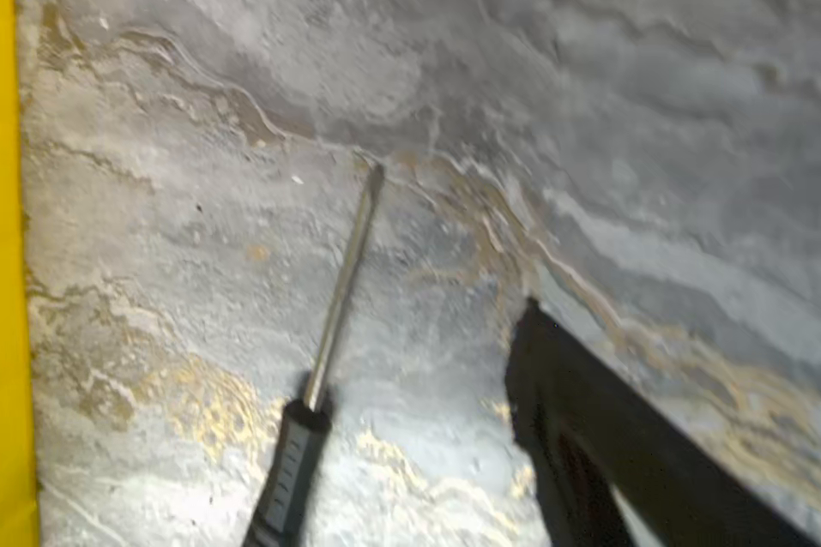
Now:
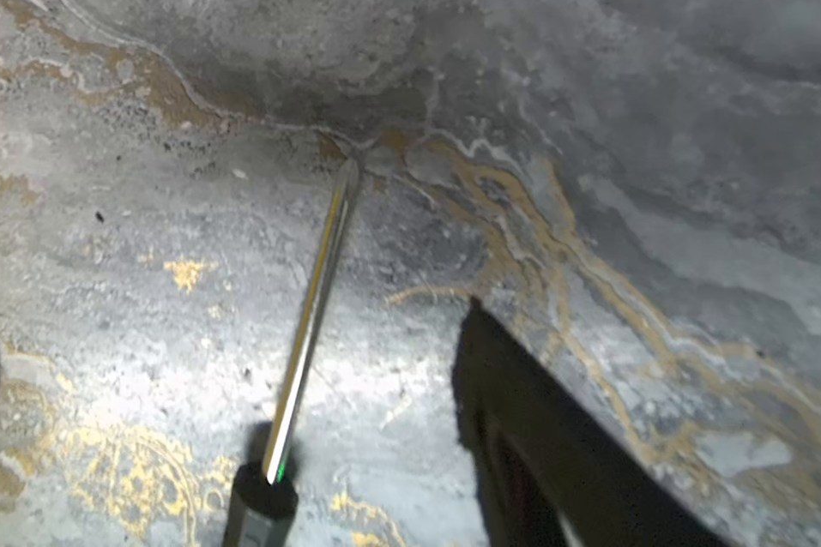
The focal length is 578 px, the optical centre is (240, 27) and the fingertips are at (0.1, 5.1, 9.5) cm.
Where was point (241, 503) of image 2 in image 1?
[287, 420]
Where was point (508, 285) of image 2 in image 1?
[492, 271]
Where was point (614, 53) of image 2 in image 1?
[566, 99]
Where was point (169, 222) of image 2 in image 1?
[247, 213]
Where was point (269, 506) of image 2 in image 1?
[309, 421]
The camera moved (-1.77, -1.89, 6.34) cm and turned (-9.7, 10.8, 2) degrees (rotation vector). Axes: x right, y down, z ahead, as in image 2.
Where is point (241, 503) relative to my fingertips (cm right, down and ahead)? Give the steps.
Same point in image 1: (287, 420)
Lens distortion: small
Corrected for the turn = (287, 420) rotated by (9.7, -10.8, -2) degrees = (189, 291)
Disparity in y = 291 - 503 = -212 px
Pixels from centre = 291 - 27 = 264 px
Depth = (focal length * move down - pixels from centre * move ahead) / disparity = (578 * (-1.89) - 264 * 6.34) / (-212) = (-1092.42 - 1673.76) / (-212) = -2766.18 / (-212) = 13.0 cm
Right of the camera: about 0.0 cm
Down from the camera: about 10.0 cm
Offset = (right, down, depth) - fingertips = (0.0, 10.0, 13.0) - (0.1, 5.1, 9.5) = (-0.1, 4.9, 3.5) cm
Would the fingertips close on that exact spot? no
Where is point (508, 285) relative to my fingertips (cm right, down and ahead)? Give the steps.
Same point in image 1: (492, 271)
Lens distortion: small
Corrected for the turn = (492, 271) rotated by (9.7, -10.8, -2) degrees = (367, 146)
Disparity in x = 367 - 508 = -141 px
Pixels from centre = 367 - 240 = 127 px
Depth = (focal length * move right - pixels from centre * move ahead) / disparity = (578 * (-1.77) - 127 * 6.34) / (-141) = (-1023.06 - 805.18) / (-141) = -1828.24 / (-141) = 13.0 cm
Right of the camera: about 6.0 cm
Down from the camera: about 5.4 cm
Offset = (right, down, depth) - fingertips = (6.0, 5.4, 13.0) - (0.1, 5.1, 9.5) = (5.9, 0.3, 3.5) cm
Would the fingertips close on that exact spot? no
